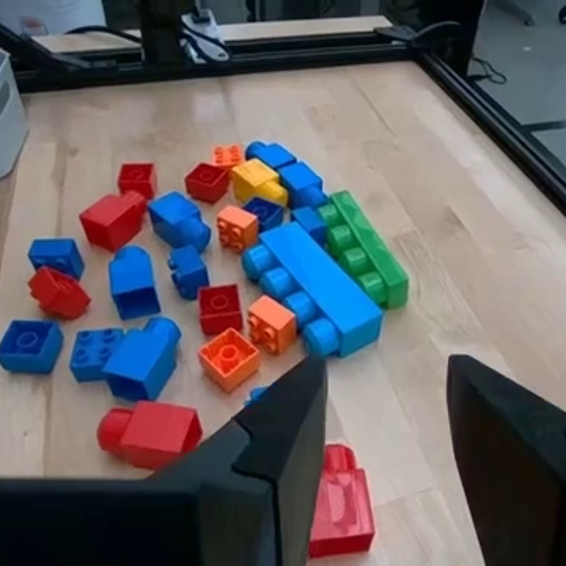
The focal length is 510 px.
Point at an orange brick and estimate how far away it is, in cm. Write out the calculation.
Position in the image: (235, 220)
Edges: (238, 208), (238, 252)
Size in pixels = 252 - 208 = 44 px
True size ≈ 3.9 cm
Distance from the camera = focal length · true size / size in pixels = 510 · 3.9 / 44 = 45.2 cm
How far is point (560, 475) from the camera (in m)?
0.060
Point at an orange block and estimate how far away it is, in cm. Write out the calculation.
Position in the image: (228, 354)
Edges: (208, 375), (249, 343)
Size in pixels = √((249 - 208)² + (375 - 343)²) = 52 px
True size ≈ 3.6 cm
Distance from the camera = focal length · true size / size in pixels = 510 · 3.6 / 52 = 35.3 cm
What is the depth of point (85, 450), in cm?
32.9
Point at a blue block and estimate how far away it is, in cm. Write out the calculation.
Position in the image: (29, 348)
Edges: (28, 321), (28, 371)
Size in pixels = 371 - 321 = 50 px
True size ≈ 3.7 cm
Distance from the camera = focal length · true size / size in pixels = 510 · 3.7 / 50 = 37.7 cm
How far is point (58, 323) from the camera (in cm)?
39.8
